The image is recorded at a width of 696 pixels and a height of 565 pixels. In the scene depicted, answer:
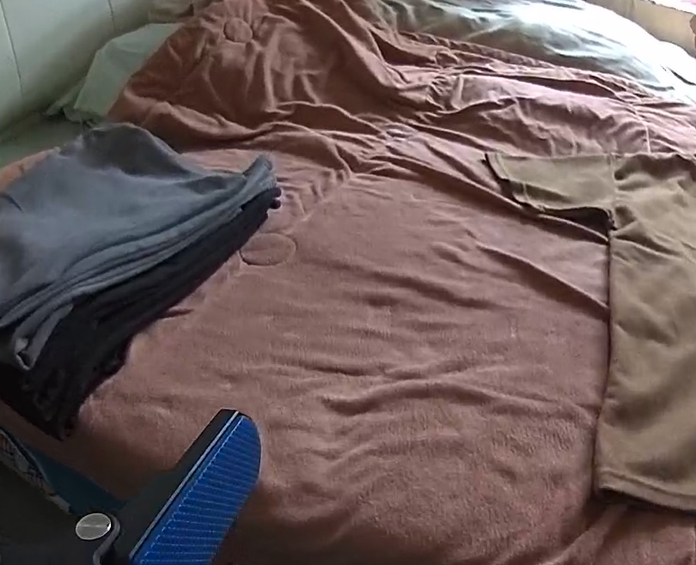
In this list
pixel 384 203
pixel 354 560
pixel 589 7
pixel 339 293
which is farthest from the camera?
pixel 589 7

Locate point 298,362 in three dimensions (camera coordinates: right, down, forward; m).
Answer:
(-0.036, 0.057, 0.376)

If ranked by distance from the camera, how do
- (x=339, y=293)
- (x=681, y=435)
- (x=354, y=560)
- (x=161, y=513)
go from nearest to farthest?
(x=161, y=513), (x=354, y=560), (x=681, y=435), (x=339, y=293)

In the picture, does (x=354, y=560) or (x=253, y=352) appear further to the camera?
(x=253, y=352)

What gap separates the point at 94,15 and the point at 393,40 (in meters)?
0.58

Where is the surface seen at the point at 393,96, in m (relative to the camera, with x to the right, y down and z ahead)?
(0.065, -0.295, 0.803)

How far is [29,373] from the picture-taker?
10.58 inches

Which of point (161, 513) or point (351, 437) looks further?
point (351, 437)

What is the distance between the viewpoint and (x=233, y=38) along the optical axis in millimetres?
734

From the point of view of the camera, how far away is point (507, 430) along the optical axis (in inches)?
12.98

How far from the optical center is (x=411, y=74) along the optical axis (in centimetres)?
88.9

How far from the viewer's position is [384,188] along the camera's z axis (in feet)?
1.98

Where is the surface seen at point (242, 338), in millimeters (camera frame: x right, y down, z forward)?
(-80, 42, 392)

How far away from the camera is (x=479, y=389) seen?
359 millimetres

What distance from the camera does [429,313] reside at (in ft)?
1.40

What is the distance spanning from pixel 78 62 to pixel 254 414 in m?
0.74

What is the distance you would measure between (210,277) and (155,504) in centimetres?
37.9

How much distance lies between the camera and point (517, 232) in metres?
0.54

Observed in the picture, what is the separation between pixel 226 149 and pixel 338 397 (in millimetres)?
430

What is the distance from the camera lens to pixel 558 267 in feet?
1.60

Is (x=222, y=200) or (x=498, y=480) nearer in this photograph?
(x=498, y=480)

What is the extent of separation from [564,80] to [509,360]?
778 mm

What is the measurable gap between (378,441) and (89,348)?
19.7cm
